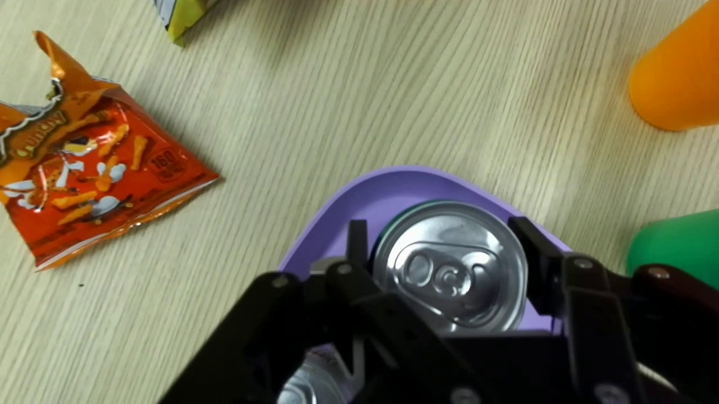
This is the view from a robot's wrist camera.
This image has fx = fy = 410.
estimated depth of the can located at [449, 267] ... 5.6 in
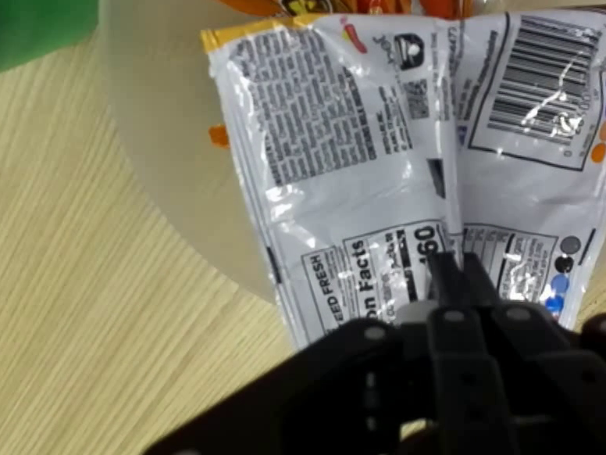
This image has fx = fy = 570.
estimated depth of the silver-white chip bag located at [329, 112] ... 6.4 in
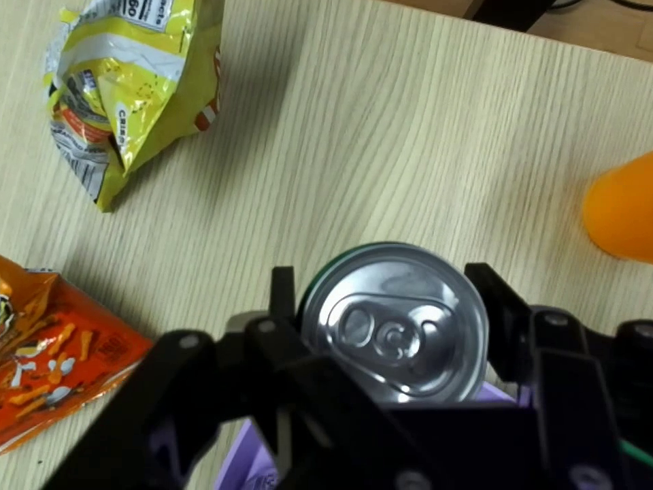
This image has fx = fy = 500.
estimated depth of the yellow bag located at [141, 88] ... 9.6 in
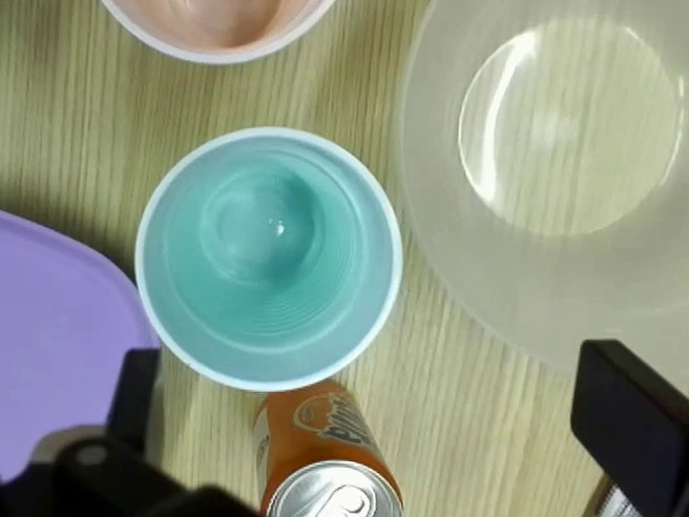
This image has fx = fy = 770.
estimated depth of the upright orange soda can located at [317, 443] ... 11.6 in
